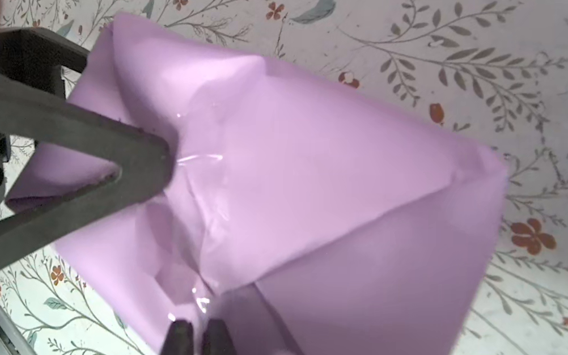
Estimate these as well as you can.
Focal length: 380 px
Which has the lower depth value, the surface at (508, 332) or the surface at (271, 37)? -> The surface at (508, 332) is nearer the lens.
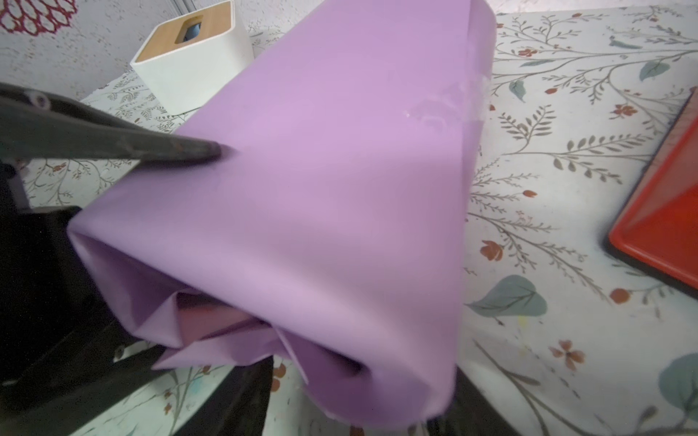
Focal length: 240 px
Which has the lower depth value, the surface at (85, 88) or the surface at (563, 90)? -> The surface at (563, 90) is nearer the lens.
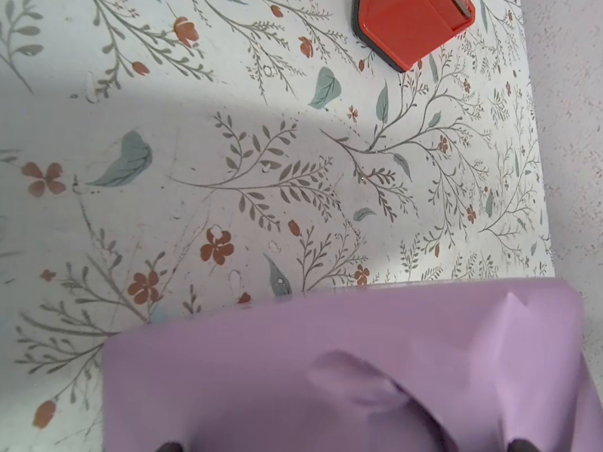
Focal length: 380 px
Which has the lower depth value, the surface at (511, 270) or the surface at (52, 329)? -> The surface at (52, 329) is nearer the lens.
